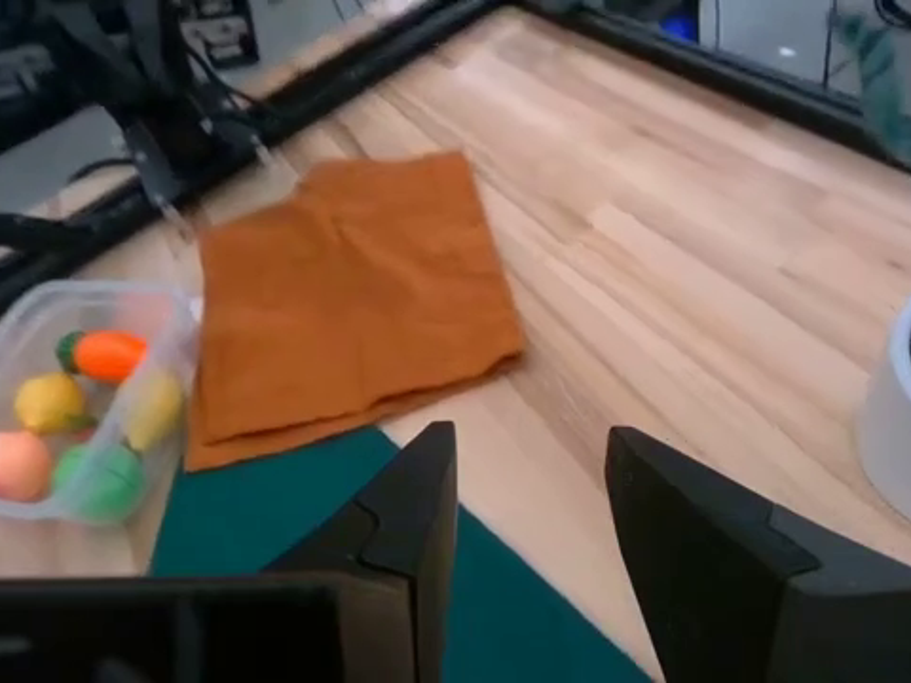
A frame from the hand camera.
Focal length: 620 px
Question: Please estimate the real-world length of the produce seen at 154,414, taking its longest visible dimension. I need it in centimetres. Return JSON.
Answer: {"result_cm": 5.3}

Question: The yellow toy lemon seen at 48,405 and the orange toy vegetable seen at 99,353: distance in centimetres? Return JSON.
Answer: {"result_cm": 4.8}

